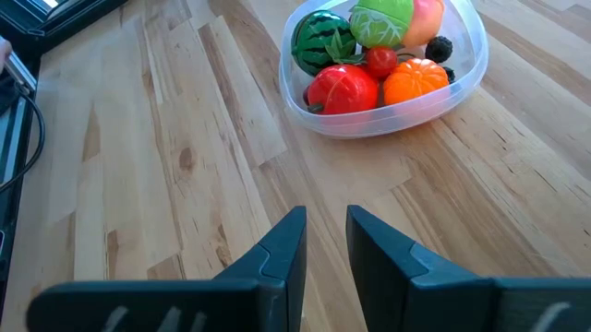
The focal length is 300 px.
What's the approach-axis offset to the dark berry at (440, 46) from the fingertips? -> The dark berry at (440, 46): 20.3 centimetres.
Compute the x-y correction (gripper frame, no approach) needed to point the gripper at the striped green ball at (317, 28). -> The gripper should go 0.5 centimetres right and 8.1 centimetres up.
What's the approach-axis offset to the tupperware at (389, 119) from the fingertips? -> The tupperware at (389, 119): 15.3 centimetres.
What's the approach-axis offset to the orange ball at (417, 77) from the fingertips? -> The orange ball at (417, 77): 17.0 centimetres.
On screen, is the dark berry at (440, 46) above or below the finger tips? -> The dark berry at (440, 46) appears above the finger tips in the camera image.
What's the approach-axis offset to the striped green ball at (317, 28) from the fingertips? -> The striped green ball at (317, 28): 21.4 centimetres.
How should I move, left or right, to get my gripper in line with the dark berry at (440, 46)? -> Right.
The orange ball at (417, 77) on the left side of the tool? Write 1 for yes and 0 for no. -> 0
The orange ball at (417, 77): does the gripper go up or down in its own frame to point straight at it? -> In the gripper's frame, pointing straight at the orange ball at (417, 77) requires the gripper to move up.
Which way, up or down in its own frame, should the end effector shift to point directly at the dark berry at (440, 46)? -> To aim directly at the dark berry at (440, 46), the end effector must shift, in its own frame, up.
